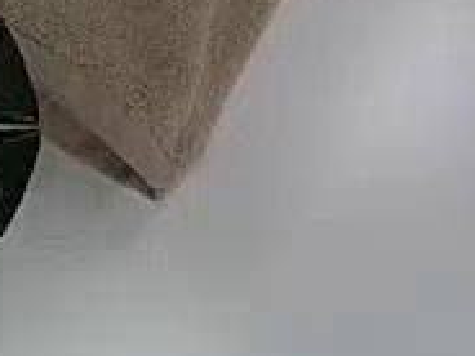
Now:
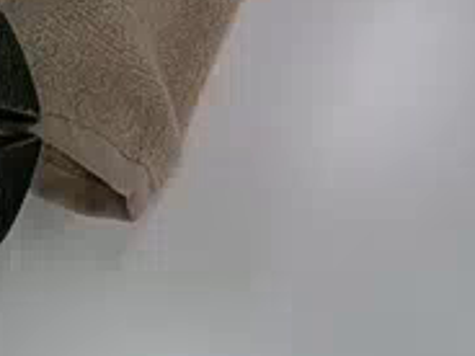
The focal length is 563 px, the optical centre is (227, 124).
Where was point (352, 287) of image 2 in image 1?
[355, 329]
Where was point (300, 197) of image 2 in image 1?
[315, 236]
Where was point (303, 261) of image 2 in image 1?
[310, 300]
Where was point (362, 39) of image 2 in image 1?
[396, 84]
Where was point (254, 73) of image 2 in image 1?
[283, 111]
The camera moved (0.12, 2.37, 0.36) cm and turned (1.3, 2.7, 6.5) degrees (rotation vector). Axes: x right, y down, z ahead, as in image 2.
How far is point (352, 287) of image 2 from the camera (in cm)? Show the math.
In image 1: (355, 329)
Lens distortion: small
Corrected for the turn = (355, 329) rotated by (-1.3, -2.7, -6.5) degrees = (351, 327)
Parallax in y = 327 - 287 = 40 px
Pixels from centre = 327 - 124 = 203 px
Depth = (focal length * move down - pixels from centre * move ahead) / parallax = (563 * 2.37 - 203 * 0.36) / 40 = (1334.31 - 73.08) / 40 = 1261.23 / 40 = 31.5 cm
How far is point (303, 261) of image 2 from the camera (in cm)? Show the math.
In image 1: (310, 300)
Lens distortion: small
Corrected for the turn = (310, 300) rotated by (-1.3, -2.7, -6.5) degrees = (304, 304)
Parallax in y = 304 - 261 = 43 px
Pixels from centre = 304 - 124 = 180 px
Depth = (focal length * move down - pixels from centre * move ahead) / parallax = (563 * 2.37 - 180 * 0.36) / 43 = (1334.31 - 64.8) / 43 = 1269.51 / 43 = 29.5 cm
